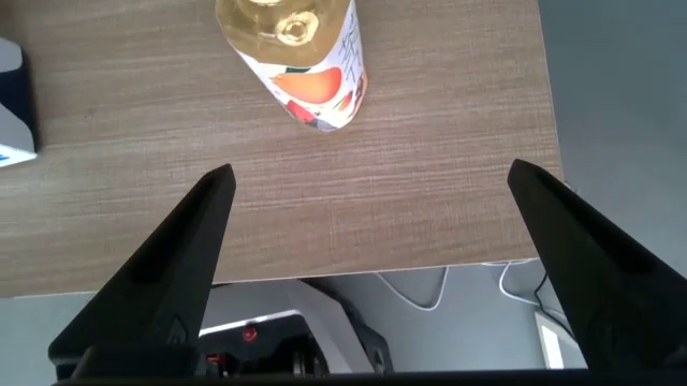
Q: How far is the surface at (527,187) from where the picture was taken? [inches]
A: 4.4 inches
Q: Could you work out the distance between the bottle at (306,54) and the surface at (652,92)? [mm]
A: 1273 millimetres
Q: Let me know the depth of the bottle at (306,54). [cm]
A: 17.2 centimetres
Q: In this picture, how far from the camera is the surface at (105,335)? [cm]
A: 6.5 centimetres
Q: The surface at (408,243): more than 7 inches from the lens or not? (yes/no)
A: yes
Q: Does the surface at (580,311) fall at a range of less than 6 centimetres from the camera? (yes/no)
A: no
